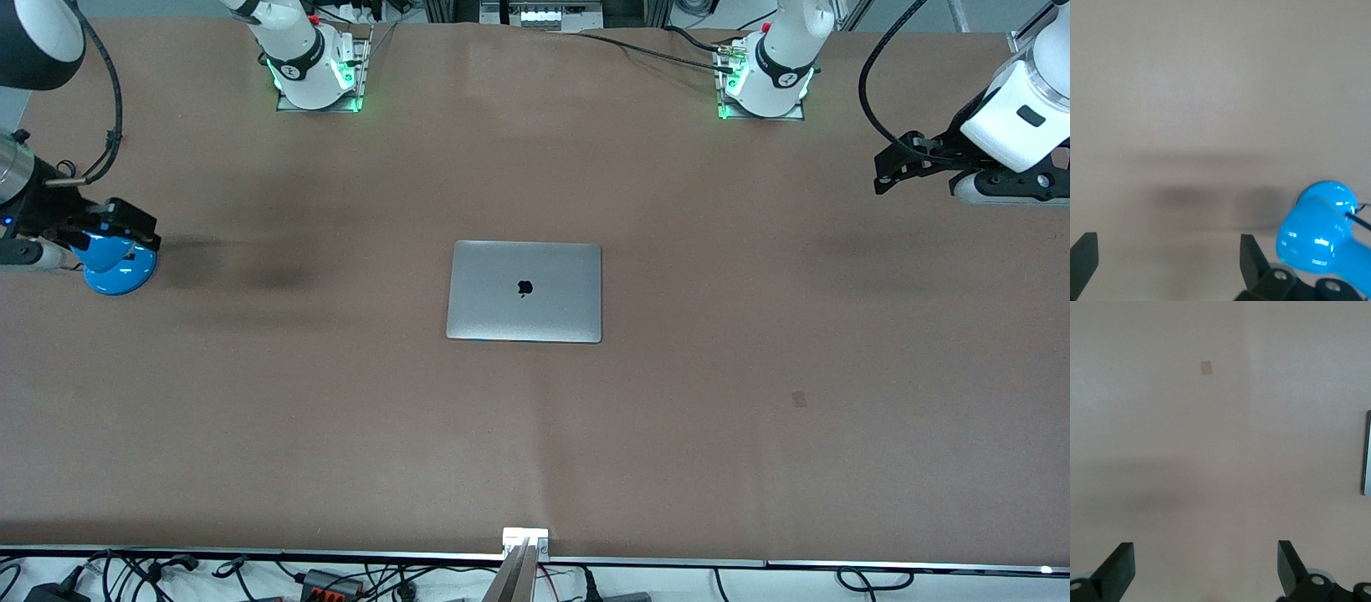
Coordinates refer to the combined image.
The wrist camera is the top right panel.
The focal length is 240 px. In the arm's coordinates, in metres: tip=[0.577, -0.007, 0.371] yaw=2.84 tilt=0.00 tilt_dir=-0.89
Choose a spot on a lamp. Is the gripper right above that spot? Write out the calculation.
Lamp: at (1327, 241)
Spot straight below the gripper: (1181, 159)
Error right in the picture ≈ 0.191 m
Error up in the picture ≈ -0.076 m
Picture right, in the arm's axes = (cos(yaw), sin(yaw)) = (cos(2.84), sin(2.84)) = (-0.955, 0.297)
Picture up, in the arm's axes = (-sin(yaw), cos(yaw)) = (-0.297, -0.955)
Move = error right × picture right + error up × picture up = 0.191 × (-0.955, 0.297) + (-0.076) × (-0.297, -0.955) = (-0.160, 0.129) m
Goal = tip + move = (0.577, -0.007) + (-0.160, 0.129) = (0.417, 0.122) m
Distance to move = √((-0.160)² + 0.129²) = 0.206 m
Lined up (within 0.02 m)? 0.206 ≥ 0.02, so no
